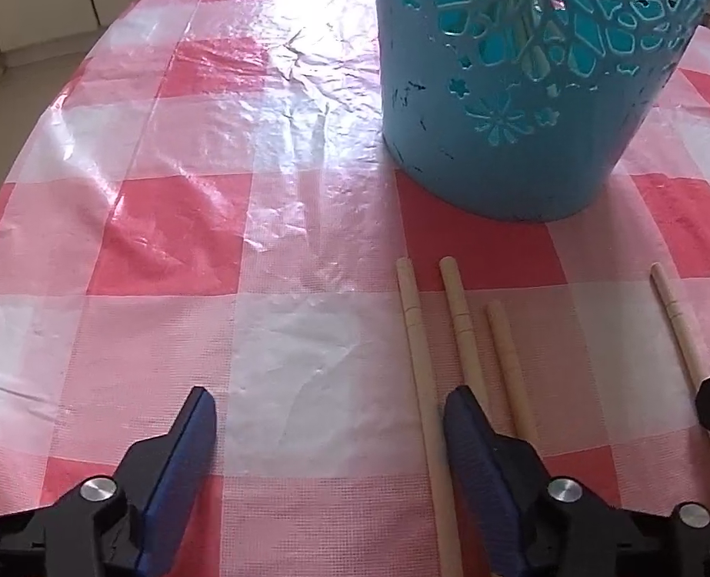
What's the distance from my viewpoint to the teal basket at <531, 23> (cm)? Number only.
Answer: 10.0
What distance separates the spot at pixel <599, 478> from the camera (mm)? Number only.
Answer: 116
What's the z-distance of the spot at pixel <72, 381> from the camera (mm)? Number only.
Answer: 126
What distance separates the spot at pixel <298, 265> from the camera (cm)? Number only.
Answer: 15.4
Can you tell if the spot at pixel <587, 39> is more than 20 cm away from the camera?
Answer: No
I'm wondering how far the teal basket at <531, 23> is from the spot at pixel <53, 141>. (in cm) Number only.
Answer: 20.5
